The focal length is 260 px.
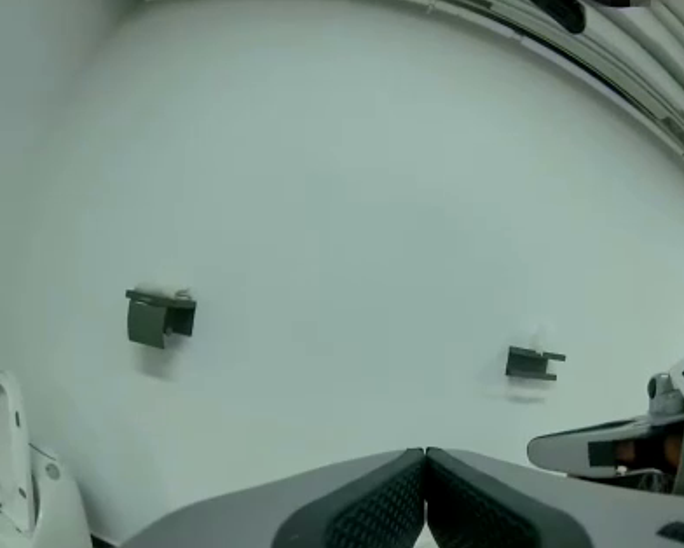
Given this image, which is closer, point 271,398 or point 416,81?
point 271,398

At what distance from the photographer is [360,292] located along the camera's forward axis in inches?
28.99

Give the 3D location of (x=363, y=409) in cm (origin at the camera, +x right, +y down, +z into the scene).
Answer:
(4.7, 37.6, 68.2)

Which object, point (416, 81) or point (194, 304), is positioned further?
point (416, 81)

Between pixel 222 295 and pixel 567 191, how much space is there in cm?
124.3

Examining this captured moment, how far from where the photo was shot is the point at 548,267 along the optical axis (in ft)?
2.381

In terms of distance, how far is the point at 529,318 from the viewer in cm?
70.0

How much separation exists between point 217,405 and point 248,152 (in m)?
0.739

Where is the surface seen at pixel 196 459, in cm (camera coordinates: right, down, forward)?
(-47.7, 52.6, 67.8)

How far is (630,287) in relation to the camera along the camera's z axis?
695 millimetres

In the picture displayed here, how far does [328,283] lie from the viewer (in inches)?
29.24

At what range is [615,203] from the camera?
762 mm

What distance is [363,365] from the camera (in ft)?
2.306

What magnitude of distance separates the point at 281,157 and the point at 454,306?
0.683 meters

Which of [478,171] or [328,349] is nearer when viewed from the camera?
[328,349]

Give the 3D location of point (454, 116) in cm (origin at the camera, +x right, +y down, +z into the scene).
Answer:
(35.9, -57.5, 82.7)

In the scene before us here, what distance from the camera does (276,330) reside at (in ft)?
2.393

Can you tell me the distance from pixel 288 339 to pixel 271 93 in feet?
2.618

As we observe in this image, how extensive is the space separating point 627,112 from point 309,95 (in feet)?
5.270

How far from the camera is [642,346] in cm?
64.5

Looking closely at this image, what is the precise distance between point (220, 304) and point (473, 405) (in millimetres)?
800
